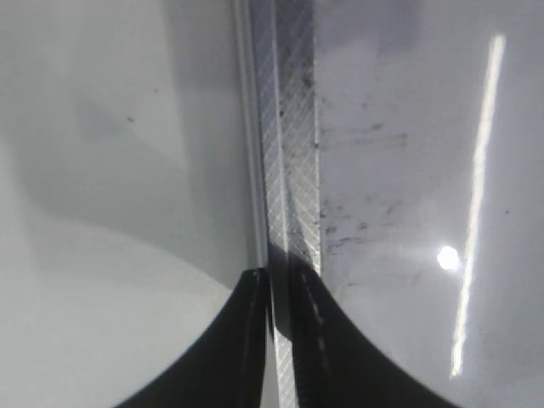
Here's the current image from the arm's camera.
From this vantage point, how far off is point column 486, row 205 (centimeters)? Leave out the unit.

13.0

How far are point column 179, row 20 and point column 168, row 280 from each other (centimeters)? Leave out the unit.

7.0

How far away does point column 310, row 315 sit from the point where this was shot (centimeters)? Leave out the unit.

9.0

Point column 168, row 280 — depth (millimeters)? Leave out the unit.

121

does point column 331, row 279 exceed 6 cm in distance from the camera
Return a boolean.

True

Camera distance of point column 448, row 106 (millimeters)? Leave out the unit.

115

